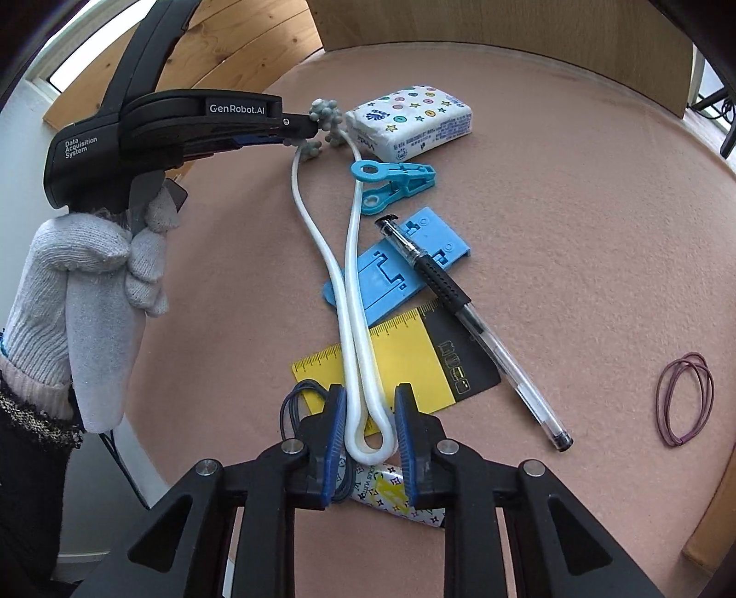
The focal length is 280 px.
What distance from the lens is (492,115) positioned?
163 mm

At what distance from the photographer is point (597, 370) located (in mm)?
101

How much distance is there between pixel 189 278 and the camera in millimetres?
209

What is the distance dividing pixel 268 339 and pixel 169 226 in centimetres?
9.0

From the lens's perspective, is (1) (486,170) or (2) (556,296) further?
(1) (486,170)

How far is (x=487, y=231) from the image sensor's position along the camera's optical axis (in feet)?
0.456

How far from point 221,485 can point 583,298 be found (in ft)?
0.550

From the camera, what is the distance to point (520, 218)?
0.442 ft

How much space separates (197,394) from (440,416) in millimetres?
163

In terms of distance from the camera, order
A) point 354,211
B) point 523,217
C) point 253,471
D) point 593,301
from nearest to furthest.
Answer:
point 253,471, point 593,301, point 523,217, point 354,211

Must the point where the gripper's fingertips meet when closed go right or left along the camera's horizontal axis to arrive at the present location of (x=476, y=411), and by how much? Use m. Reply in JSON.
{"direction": "right", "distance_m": 0.047}

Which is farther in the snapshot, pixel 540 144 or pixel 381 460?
pixel 540 144

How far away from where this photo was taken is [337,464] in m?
0.082

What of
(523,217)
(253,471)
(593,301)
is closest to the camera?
(253,471)

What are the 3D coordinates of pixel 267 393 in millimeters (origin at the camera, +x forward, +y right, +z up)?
(152, -59, -43)

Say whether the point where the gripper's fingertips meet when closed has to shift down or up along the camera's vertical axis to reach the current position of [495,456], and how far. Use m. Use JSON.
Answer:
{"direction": "down", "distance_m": 0.025}

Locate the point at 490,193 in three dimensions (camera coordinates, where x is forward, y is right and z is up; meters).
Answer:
(0.145, 0.071, 0.074)

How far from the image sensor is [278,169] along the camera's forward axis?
0.696 feet

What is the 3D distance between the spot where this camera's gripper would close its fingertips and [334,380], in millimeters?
22

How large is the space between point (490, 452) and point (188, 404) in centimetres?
19.7

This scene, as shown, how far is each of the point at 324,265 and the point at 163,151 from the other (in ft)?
0.375

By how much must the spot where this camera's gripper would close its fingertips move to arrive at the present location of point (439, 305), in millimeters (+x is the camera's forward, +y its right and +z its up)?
(5, 33, 43)

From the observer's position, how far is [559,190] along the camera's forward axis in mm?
131

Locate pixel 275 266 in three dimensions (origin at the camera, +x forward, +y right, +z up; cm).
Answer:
(17.7, -6.2, 3.5)

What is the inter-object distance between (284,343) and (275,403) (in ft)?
0.114

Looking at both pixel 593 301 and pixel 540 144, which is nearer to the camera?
pixel 593 301

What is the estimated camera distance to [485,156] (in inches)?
6.04
